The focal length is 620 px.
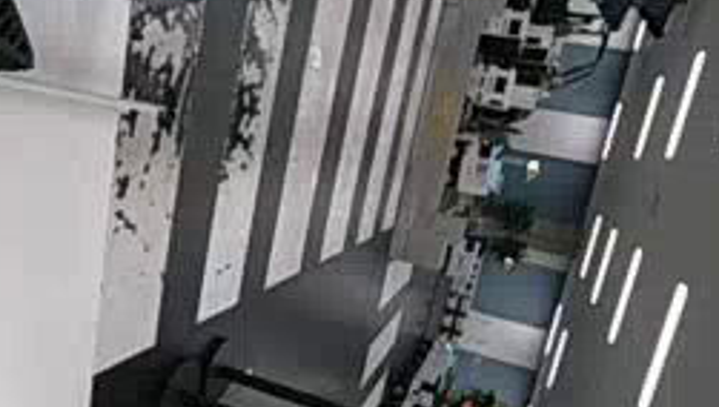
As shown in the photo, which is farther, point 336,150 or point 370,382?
point 370,382

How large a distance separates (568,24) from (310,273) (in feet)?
25.329

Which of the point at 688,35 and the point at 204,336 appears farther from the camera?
the point at 688,35

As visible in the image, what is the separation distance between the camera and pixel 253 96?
2.622m

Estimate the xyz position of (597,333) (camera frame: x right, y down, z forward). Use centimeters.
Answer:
(318.7, 179.8, 892.4)

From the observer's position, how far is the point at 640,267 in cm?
783.7

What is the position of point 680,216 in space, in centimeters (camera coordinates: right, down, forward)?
(317.1, 14.9, 678.2)

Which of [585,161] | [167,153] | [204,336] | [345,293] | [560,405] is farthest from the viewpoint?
[585,161]

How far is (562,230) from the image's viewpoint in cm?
1261.1

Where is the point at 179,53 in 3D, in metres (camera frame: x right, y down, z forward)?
(-0.594, -0.494, 2.007)

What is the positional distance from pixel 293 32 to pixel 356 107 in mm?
1314

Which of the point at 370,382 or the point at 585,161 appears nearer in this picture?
the point at 370,382

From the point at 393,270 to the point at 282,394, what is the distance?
14.395ft

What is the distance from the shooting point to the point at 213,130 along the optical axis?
91.97 inches

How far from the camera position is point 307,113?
130.31 inches

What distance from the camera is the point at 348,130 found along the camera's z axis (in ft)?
13.417

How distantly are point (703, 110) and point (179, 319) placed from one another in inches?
254.21

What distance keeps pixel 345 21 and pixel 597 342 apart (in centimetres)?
680.1

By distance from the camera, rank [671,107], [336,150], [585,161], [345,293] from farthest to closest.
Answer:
[585,161]
[671,107]
[345,293]
[336,150]

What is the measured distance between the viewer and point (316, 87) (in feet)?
10.991

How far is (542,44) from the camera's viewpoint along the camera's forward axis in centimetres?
933.1

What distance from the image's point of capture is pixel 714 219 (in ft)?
18.681

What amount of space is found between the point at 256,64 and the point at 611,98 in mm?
11203
